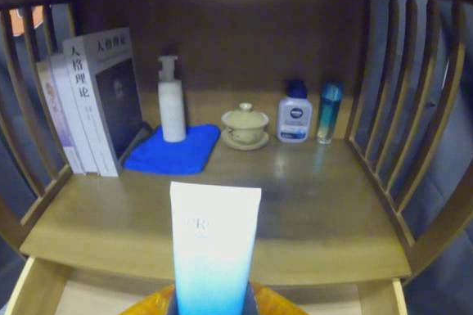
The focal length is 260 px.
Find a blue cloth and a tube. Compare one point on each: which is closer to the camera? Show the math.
Blue cloth: pixel (159, 157), depth ≈ 43.2 cm
Tube: pixel (213, 209), depth ≈ 11.4 cm
Compare the depths: 11.4 < 43.2
Closer to the camera: tube
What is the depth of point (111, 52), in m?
0.34
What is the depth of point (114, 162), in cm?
40.3
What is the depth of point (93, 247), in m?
0.30
